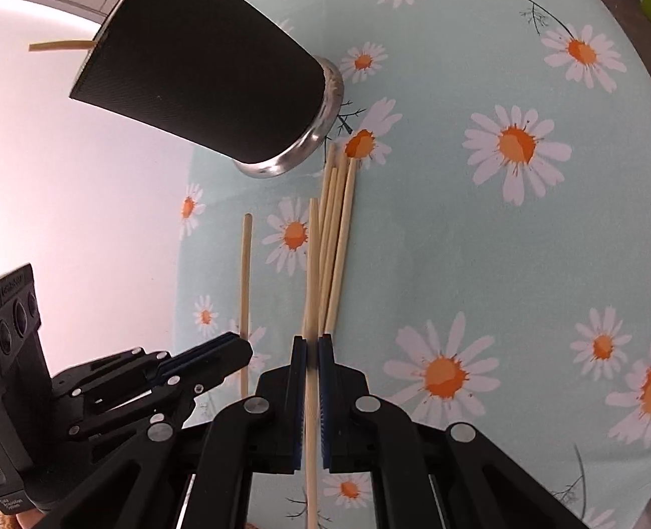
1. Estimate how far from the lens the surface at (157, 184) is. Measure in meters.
Roughly 1.279 m.
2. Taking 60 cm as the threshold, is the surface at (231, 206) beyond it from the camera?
No.
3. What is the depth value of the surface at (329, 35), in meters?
Roughly 0.217 m.
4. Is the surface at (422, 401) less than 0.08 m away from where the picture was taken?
No.
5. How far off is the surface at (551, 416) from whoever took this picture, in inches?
Roughly 4.4 in.
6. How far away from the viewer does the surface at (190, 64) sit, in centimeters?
Roughly 12.3 cm.
